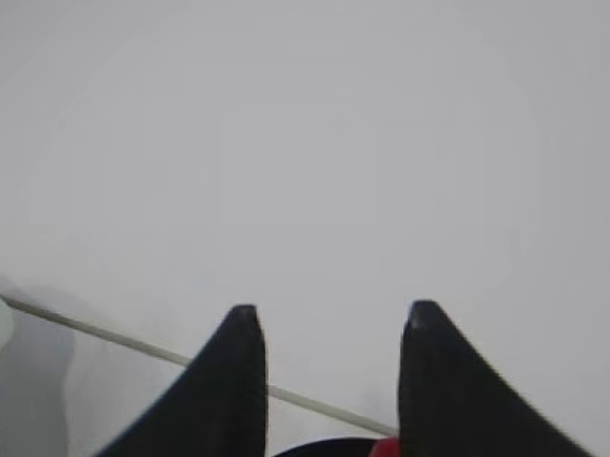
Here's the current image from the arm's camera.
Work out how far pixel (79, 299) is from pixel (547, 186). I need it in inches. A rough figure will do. 11 in
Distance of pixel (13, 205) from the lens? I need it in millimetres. 448 mm
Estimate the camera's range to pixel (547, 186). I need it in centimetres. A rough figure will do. 42 cm
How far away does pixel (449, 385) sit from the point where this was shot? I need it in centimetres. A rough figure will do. 9 cm
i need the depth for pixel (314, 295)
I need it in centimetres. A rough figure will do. 37 cm
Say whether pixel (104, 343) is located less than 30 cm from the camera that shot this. nope
